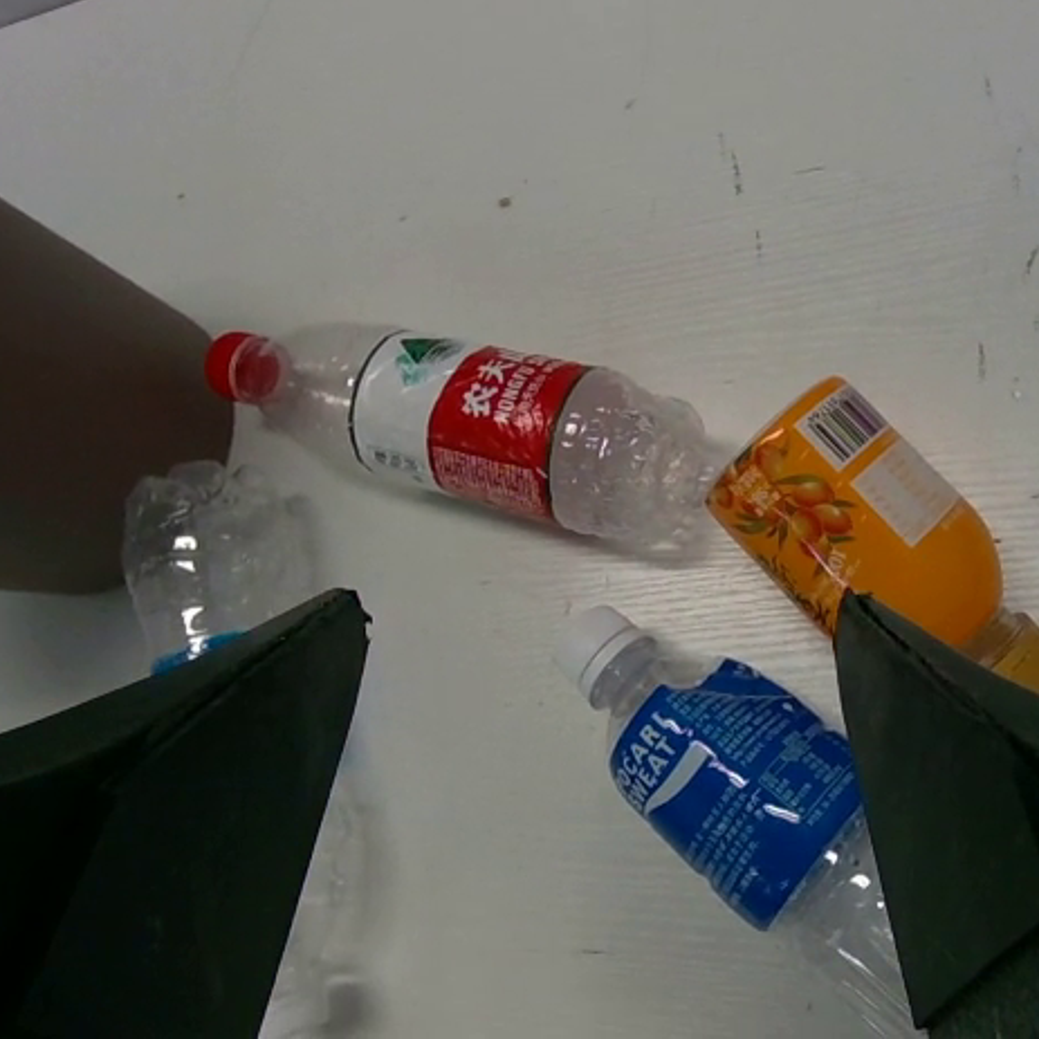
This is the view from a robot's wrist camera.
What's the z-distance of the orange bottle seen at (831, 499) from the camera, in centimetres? approx. 26.1 centimetres
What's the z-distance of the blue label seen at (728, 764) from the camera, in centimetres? approx. 26.4 centimetres
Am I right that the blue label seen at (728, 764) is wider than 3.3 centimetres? yes
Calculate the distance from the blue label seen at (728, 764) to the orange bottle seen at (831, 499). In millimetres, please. approx. 85 millimetres
